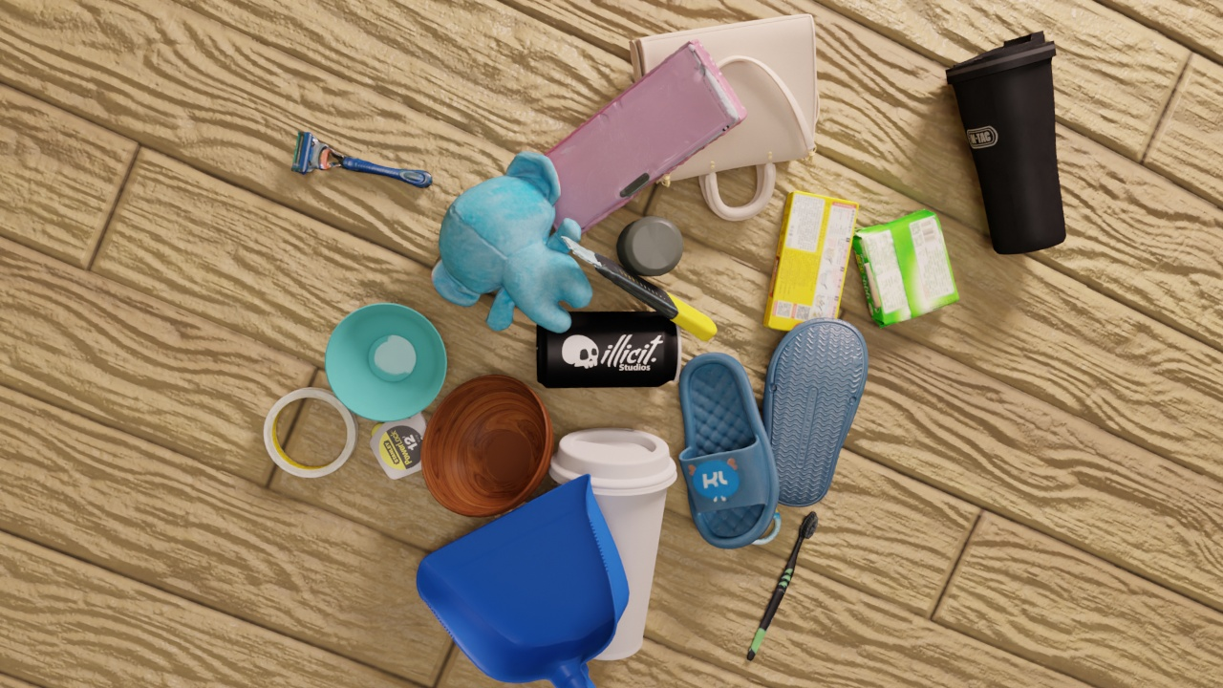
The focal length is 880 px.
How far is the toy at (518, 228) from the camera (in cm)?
88.8
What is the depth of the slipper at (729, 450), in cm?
93.7
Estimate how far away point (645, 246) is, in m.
0.867
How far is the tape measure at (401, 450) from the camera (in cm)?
93.7
